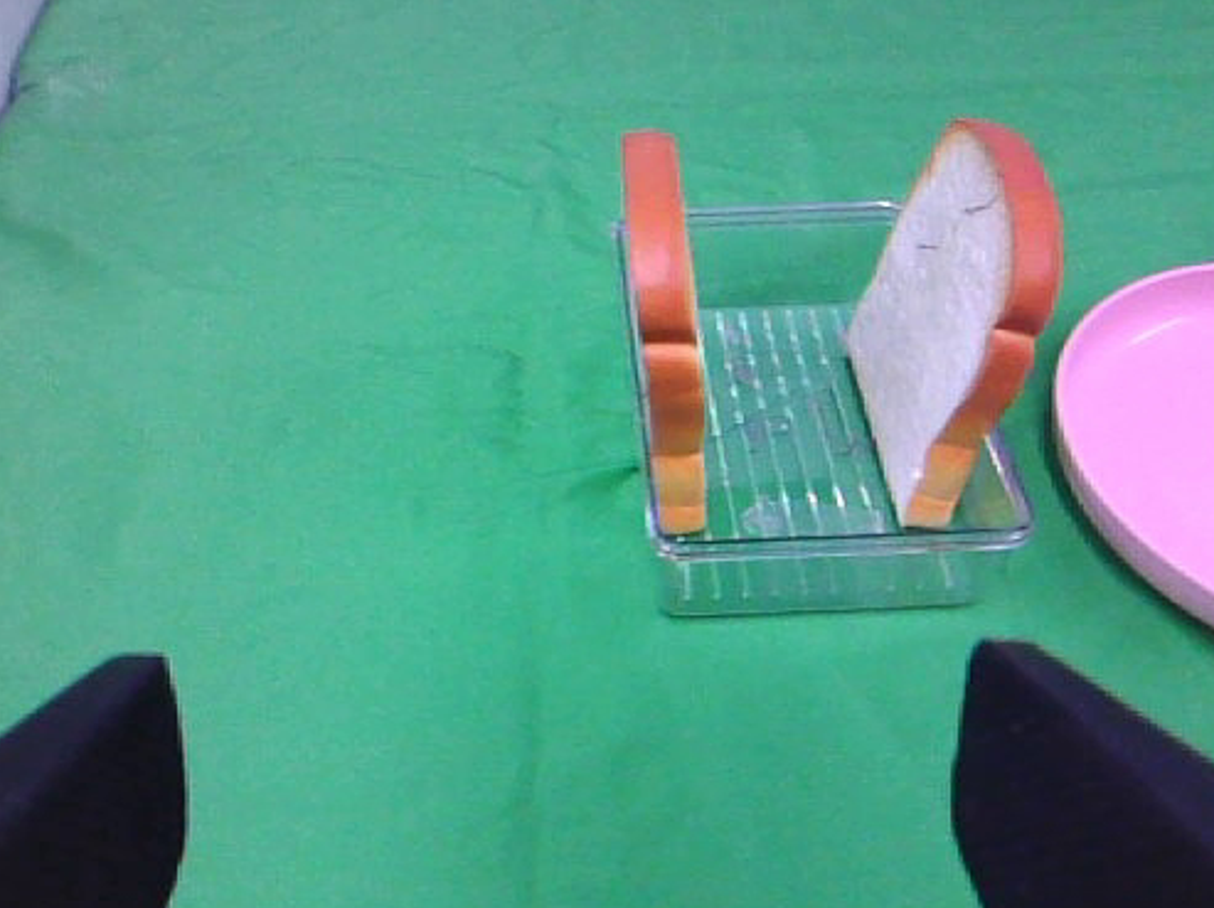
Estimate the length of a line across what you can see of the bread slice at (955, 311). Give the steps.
Real size ≈ 13.7 cm
Edges: (884, 468), (1031, 146)
Size in pixels = √((1031 - 884)² + (468 - 146)²) = 354 px
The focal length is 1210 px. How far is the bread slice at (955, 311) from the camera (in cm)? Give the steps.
Distance from the camera = focal length × real size / size in pixels = 1210 × 13.7 / 354 = 46.8 cm
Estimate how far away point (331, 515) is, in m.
0.483
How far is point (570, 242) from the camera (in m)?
0.604
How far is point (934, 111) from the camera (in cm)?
68.7
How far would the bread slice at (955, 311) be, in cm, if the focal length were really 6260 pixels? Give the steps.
Distance from the camera = focal length × real size / size in pixels = 6260 × 13.7 / 354 = 242.3 cm
